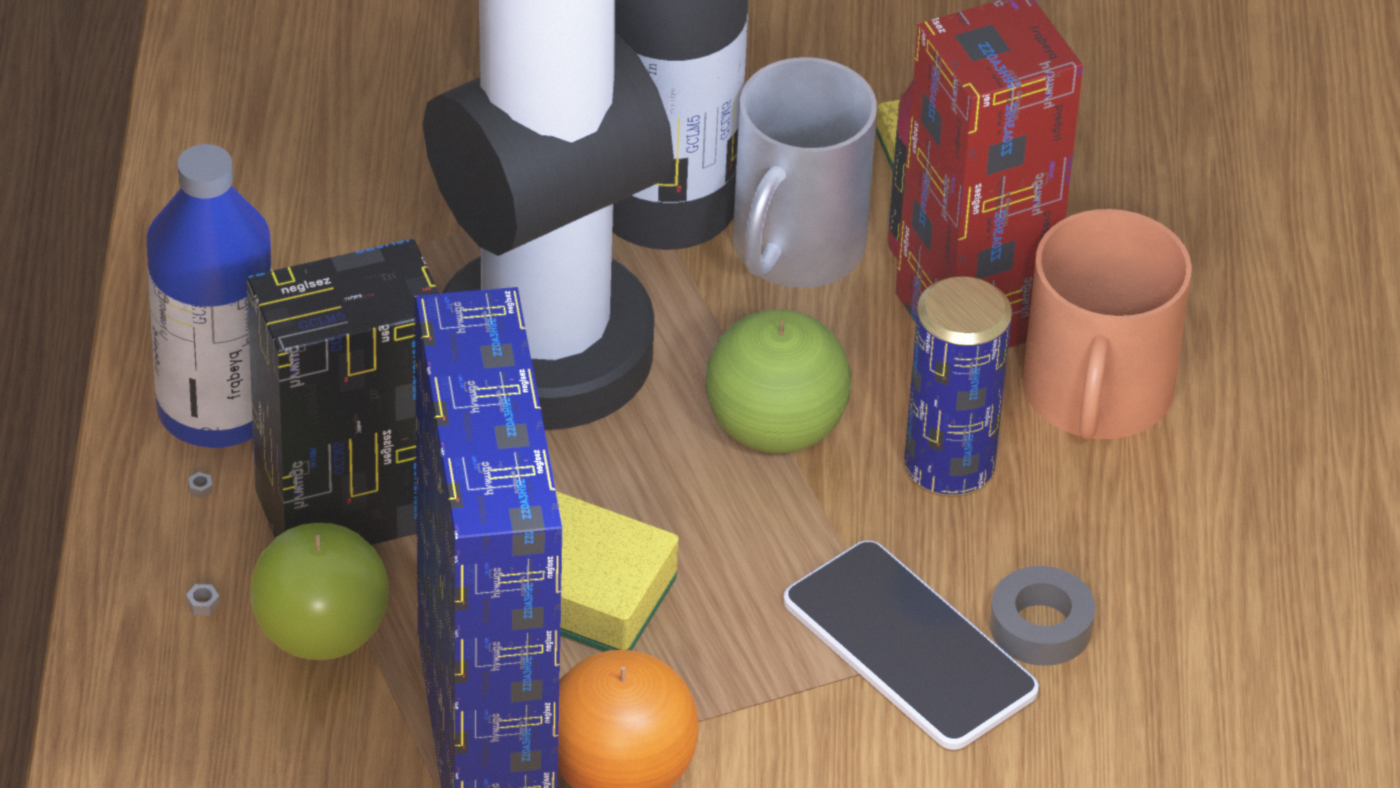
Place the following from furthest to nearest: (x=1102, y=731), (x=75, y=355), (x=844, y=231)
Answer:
1. (x=75, y=355)
2. (x=844, y=231)
3. (x=1102, y=731)

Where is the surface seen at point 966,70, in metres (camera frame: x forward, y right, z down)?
(3.001, 0.150, -0.182)

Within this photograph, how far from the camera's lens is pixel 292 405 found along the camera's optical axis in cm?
292.7

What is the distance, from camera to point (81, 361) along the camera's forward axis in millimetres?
4086

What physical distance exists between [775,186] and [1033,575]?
0.285 m

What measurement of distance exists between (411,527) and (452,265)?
219mm

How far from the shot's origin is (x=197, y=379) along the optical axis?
9.974 feet

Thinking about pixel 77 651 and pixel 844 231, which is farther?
pixel 844 231

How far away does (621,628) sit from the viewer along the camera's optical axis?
9.717 ft

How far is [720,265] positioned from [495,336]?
1.475ft

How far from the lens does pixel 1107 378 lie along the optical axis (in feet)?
10.081

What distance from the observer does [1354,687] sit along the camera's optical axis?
298.5cm

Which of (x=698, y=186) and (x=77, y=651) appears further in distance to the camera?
(x=698, y=186)

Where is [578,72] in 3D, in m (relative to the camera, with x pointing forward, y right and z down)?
(2.934, -0.067, -0.177)

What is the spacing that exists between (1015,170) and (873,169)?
0.741 feet

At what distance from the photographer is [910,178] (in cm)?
310.8

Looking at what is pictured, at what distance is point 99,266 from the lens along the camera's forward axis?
163.66 inches
